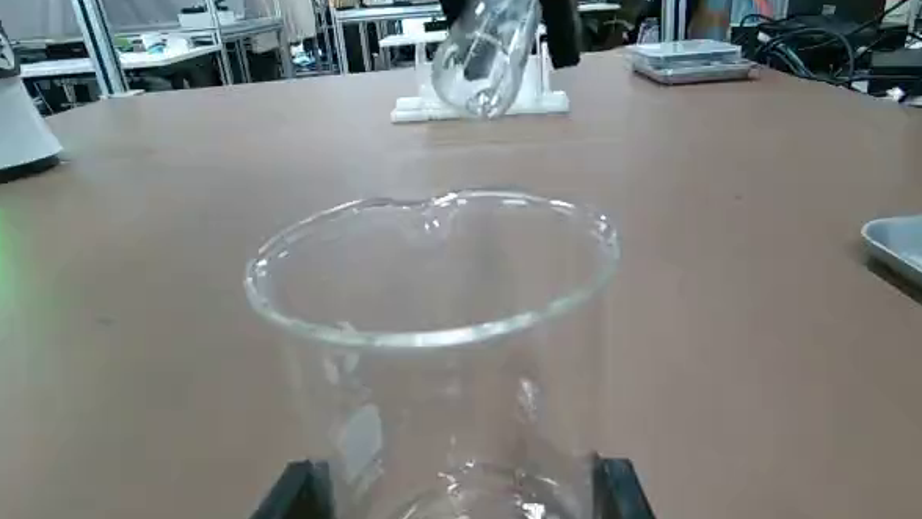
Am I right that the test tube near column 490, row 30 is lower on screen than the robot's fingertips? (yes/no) no
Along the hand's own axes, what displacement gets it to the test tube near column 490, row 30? right: 0.4 cm, up: 14.6 cm, forward: 14.5 cm
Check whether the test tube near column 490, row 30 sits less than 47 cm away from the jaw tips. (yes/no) yes
